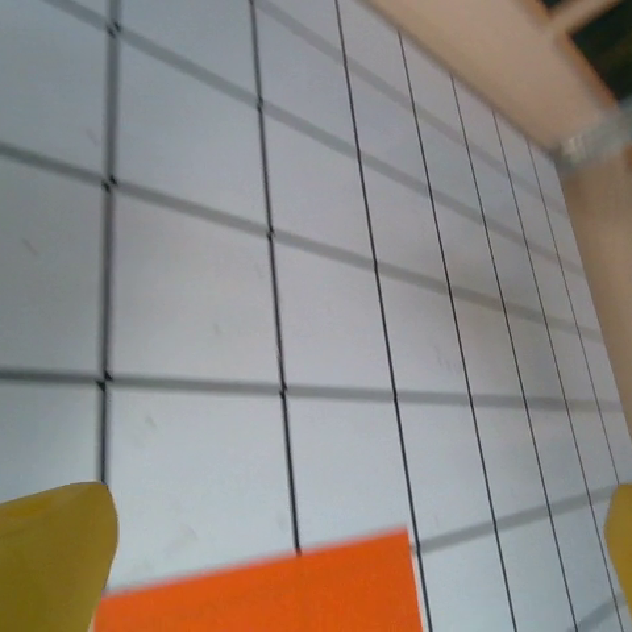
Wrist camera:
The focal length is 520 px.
How far away along the pointing direction is the orange paper @ 349,586 from the gripper fingertips? Report lengths in cm. No need to be exact. Answer: 12 centimeters.
How much up or down, in gripper terms, separates the jaws' aim from the orange paper @ 349,586? Report lengths in cm. No need to be exact. Answer: Down by 19 centimeters.
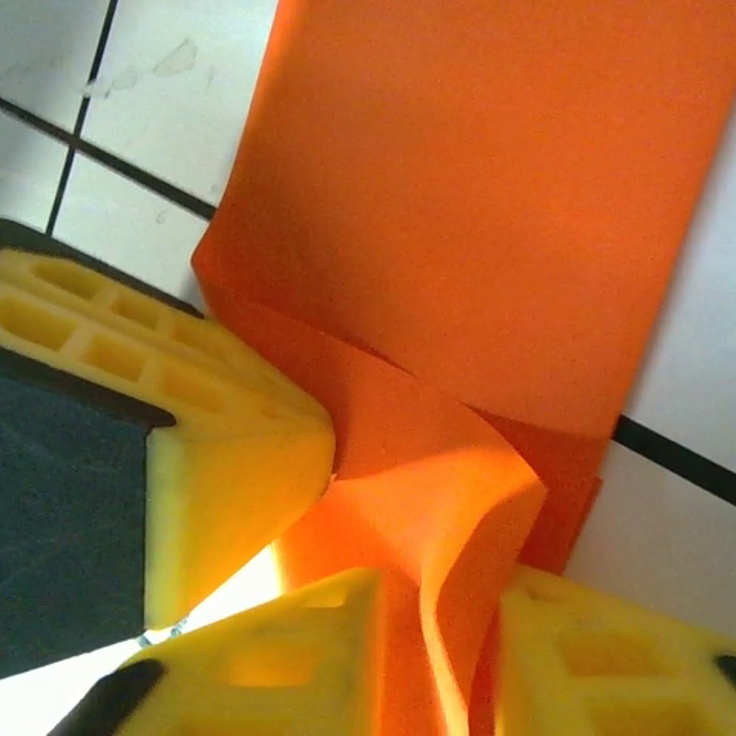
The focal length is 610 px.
How far away along the pointing direction is the thin bright orange paper sheet @ 468,177 from the gripper fingertips? Report lengths in cm. No need to be exact. Answer: 4 centimeters.
How much up or down, in gripper terms, separates the jaws' aim from the thin bright orange paper sheet @ 468,177? Report lengths in cm. No need to be exact. Answer: Up by 6 centimeters.
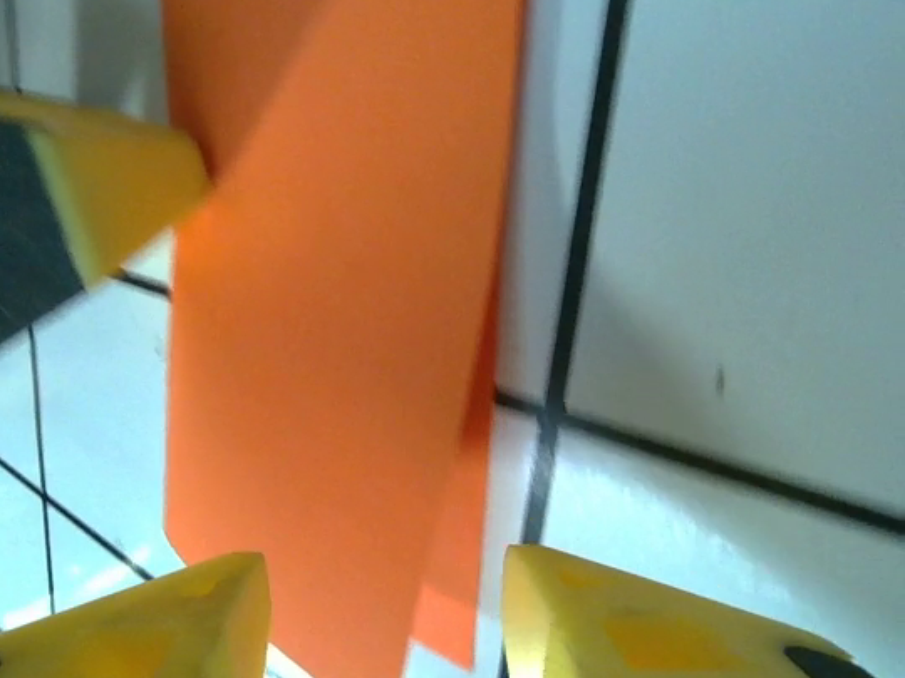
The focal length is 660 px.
How far away along the pointing direction is the thin bright orange paper sheet @ 344,64 from the gripper fingertips? Report lengths in cm. No need to be exact. Answer: 7 centimeters.
How much up or down, in gripper terms, separates the jaws' aim from the thin bright orange paper sheet @ 344,64? Report lengths in cm. No need to be exact. Answer: Up by 6 centimeters.
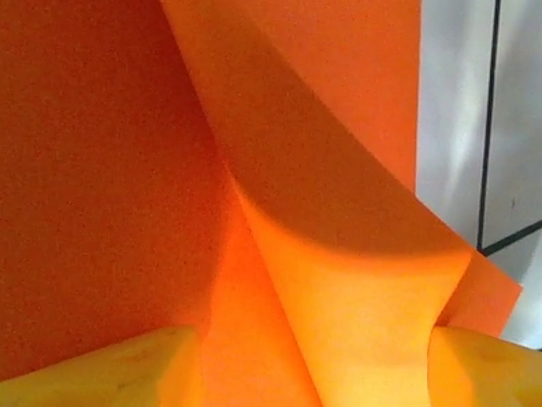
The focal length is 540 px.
How much up or down, in gripper terms, separates the jaws' aim from the thin bright orange paper sheet @ 222,192? Report lengths in cm. No need to be exact. Answer: Up by 2 centimeters.
